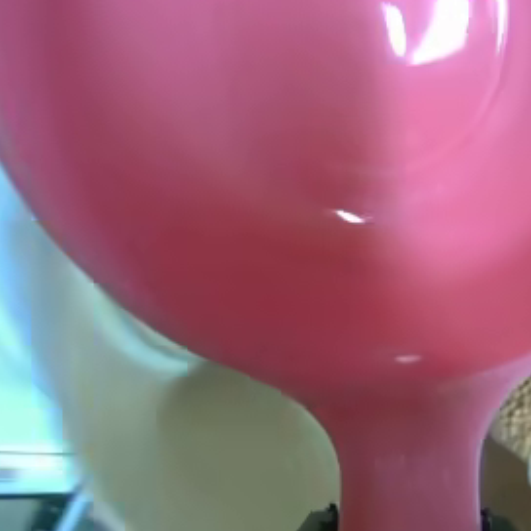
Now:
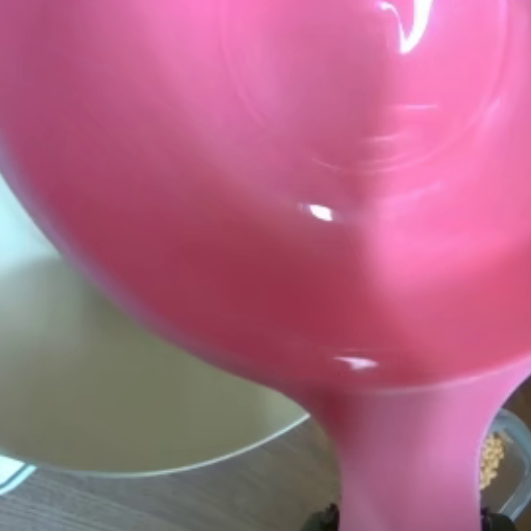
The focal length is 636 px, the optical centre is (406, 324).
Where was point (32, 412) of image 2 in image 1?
[245, 527]
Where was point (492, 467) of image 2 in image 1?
out of view
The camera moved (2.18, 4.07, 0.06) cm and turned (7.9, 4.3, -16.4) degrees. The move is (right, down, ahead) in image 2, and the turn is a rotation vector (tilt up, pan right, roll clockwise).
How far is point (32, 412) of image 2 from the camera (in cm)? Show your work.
Match in image 1: (245, 527)
Lens distortion: small
With the camera's turn undone = (245, 527) rotated by (-7.9, -4.3, 16.4) degrees = (116, 568)
Disparity in y = 568 - 412 = 156 px
Pixels from centre = 568 - 324 = 244 px
Depth = (focal length * move down - pixels from centre * move ahead) / disparity = (636 * 4.07 - 244 * 0.06) / 156 = (2588.52 - 14.64) / 156 = 2573.88 / 156 = 16.5 cm
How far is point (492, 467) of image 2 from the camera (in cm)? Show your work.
Match in image 1: out of view, so can't triangulate
Estimated depth: about 51.6 cm
